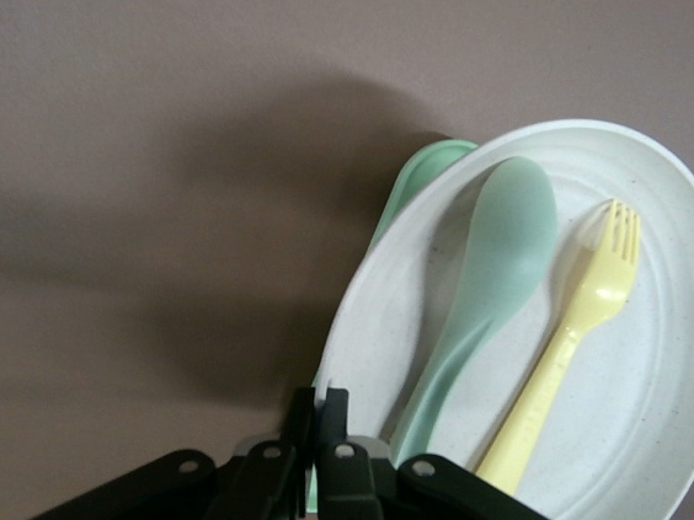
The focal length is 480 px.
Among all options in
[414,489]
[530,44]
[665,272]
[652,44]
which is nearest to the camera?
[414,489]

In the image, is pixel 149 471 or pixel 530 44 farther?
pixel 530 44

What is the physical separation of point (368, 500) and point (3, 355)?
220 mm

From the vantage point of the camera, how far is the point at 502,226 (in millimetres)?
182

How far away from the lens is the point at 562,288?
213 mm

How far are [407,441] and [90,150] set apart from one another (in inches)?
7.38

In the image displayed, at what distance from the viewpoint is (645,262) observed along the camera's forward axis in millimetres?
217

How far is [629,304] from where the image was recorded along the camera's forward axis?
0.731 feet

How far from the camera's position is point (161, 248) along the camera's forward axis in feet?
0.788

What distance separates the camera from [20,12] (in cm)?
19.0

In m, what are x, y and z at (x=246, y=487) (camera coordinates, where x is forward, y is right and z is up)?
(0.104, -0.022, -0.049)

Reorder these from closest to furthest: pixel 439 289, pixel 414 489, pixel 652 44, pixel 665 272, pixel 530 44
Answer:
pixel 414 489 < pixel 439 289 < pixel 665 272 < pixel 530 44 < pixel 652 44

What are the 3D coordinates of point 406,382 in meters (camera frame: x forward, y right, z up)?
(0.197, 0.025, -0.051)

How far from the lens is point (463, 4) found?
0.247 m

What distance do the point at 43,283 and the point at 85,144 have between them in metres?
0.071

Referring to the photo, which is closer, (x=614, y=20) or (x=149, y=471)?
(x=149, y=471)

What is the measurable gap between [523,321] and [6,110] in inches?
9.44

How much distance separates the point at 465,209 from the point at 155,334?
0.173 meters

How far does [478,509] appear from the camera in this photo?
0.323 feet

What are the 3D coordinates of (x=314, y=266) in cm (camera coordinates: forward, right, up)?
(27.1, -1.8, -0.3)

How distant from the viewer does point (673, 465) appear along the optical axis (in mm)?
223

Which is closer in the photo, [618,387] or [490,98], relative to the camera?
[618,387]

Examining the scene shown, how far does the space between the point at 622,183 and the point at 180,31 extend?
20.3 centimetres
